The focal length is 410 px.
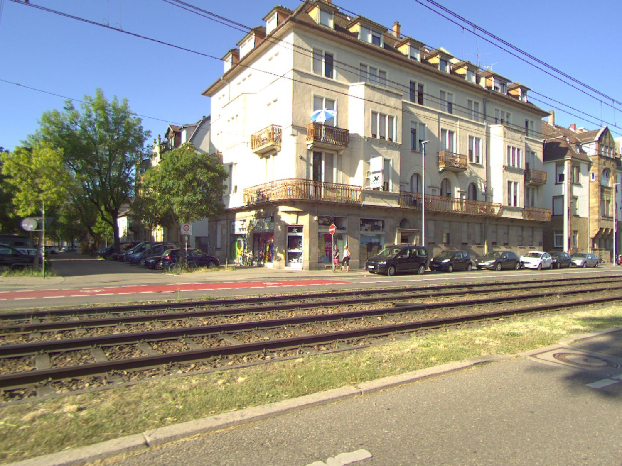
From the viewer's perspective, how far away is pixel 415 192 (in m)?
34.3

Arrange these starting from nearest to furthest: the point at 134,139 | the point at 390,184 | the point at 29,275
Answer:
the point at 29,275
the point at 390,184
the point at 134,139

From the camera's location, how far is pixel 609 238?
47.6 metres

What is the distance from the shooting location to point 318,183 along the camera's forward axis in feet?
88.7

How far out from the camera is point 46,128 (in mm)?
42524

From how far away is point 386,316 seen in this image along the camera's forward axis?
915 cm

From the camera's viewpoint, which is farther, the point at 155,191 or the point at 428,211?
the point at 428,211

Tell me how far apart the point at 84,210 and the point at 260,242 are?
34.6m

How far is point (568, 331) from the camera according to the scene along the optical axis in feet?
23.2

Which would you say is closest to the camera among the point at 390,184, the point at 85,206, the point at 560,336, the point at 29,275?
the point at 560,336

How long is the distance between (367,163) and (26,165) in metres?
20.7

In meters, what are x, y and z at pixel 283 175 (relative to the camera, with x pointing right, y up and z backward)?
(-1.87, 3.65, -27.11)

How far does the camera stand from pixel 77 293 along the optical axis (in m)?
12.3

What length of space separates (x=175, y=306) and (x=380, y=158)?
21358 millimetres

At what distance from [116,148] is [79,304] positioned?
117 feet

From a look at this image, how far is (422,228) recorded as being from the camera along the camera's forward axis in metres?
34.2

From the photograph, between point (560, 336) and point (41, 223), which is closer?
point (560, 336)

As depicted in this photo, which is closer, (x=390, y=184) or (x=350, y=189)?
(x=350, y=189)

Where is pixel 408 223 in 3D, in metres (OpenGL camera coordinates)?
(7.81, 0.78, -33.29)

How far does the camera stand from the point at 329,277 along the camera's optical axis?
2144cm

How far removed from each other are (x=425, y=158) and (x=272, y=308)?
28.0m

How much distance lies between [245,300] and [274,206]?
1756 cm

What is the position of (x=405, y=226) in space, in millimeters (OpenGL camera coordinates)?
(7586, 467, -33374)
